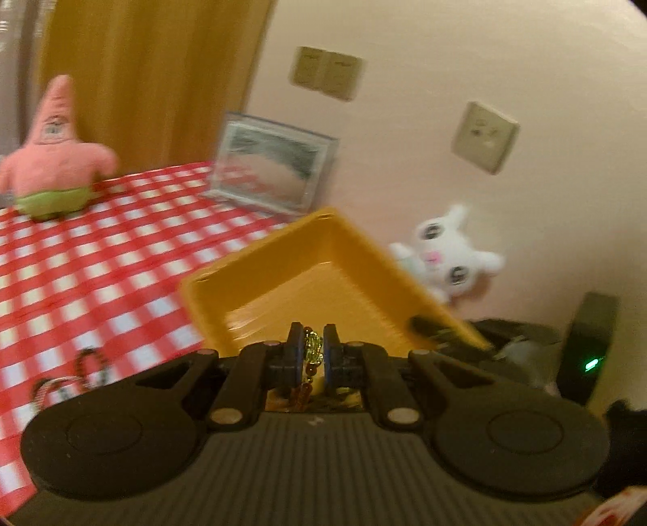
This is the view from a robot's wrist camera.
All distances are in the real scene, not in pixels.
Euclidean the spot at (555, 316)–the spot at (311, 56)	66.0 cm
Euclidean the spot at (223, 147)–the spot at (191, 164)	19.4 cm
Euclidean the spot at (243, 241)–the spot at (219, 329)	20.2 cm
